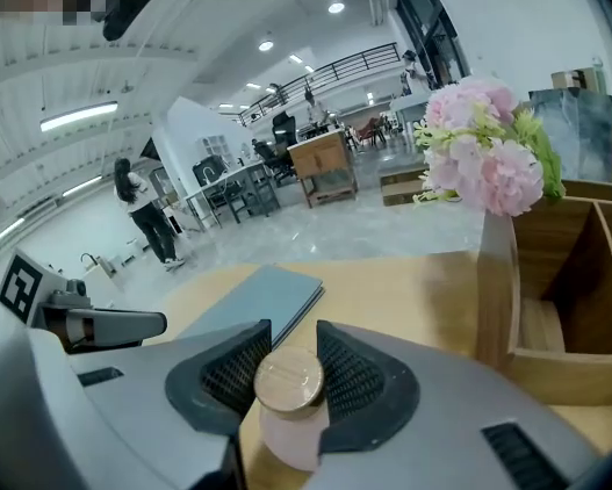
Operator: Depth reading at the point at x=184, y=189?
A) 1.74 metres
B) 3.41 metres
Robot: B
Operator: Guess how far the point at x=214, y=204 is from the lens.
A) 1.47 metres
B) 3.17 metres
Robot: B
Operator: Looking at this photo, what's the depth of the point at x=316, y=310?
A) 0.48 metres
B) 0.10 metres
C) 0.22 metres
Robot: C
